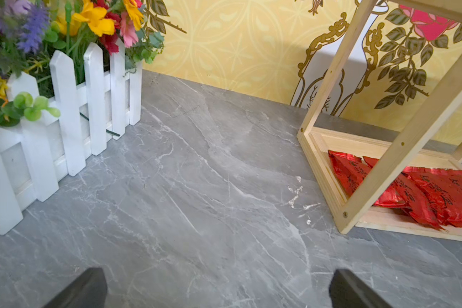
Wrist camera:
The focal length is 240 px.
is the end red tea bag at 350,170 more right than the gripper fingers
a) No
b) Yes
Answer: b
Project the fingertip-to-end red tea bag at 350,170 vector onto the approach axis: how long is it?
a) 18.6 cm
b) 11.8 cm
c) 29.1 cm
d) 7.5 cm
Answer: a
